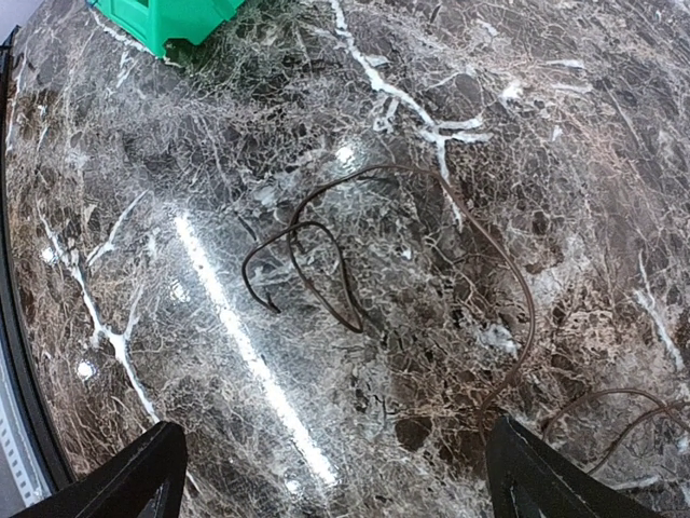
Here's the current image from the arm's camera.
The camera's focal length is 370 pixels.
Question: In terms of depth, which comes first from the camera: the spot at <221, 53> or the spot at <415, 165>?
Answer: spot at <415, 165>

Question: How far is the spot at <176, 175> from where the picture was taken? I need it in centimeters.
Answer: 21

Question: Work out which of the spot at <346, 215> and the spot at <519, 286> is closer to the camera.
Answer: spot at <519, 286>

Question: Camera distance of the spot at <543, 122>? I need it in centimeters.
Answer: 15

